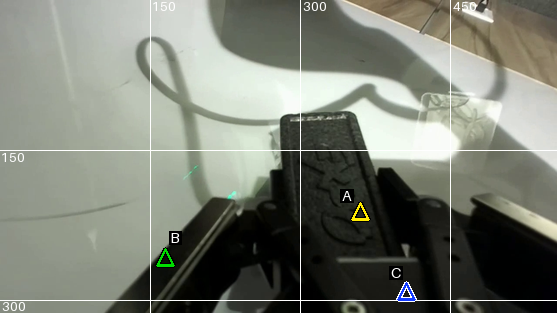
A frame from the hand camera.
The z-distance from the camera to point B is 9.1 cm.
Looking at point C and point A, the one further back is point A.
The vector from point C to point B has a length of 6.6 cm.
